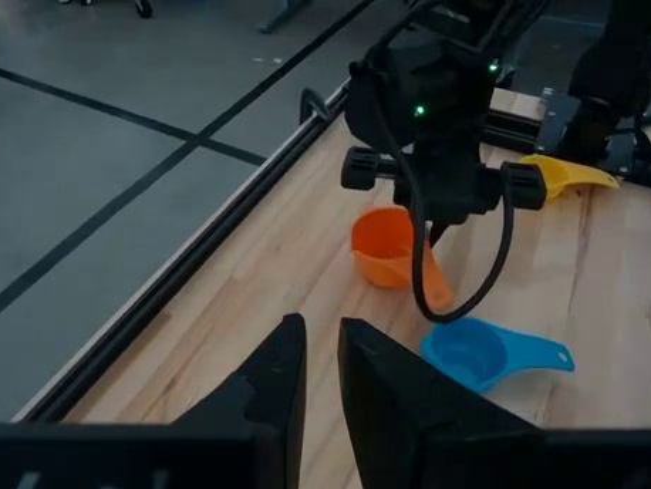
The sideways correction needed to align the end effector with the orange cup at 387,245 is 10.5 centimeters to the right.
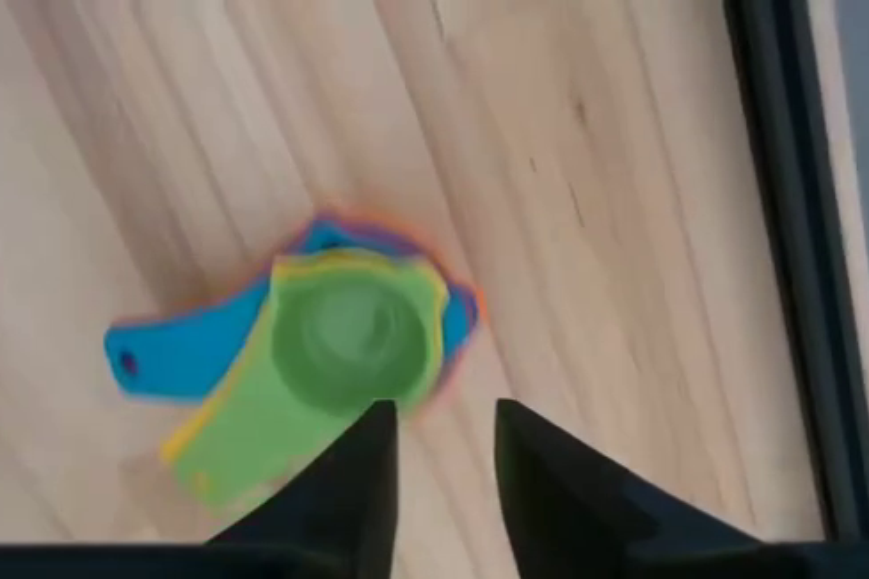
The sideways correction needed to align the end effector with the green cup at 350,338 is 2.7 centimeters to the left.
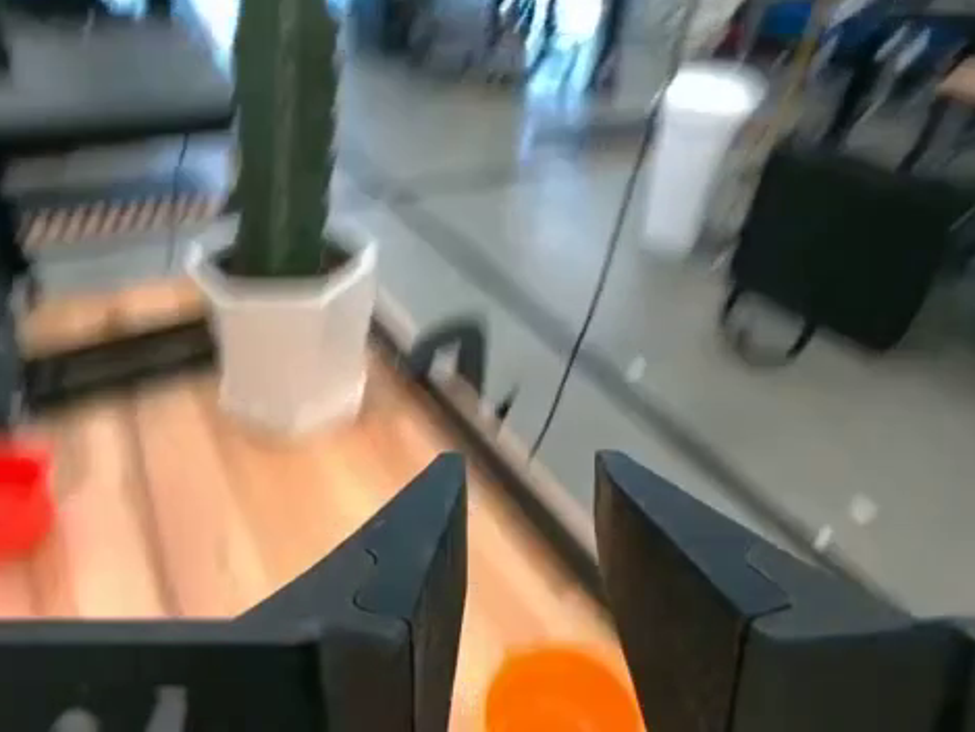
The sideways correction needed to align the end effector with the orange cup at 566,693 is 4.2 centimeters to the right.
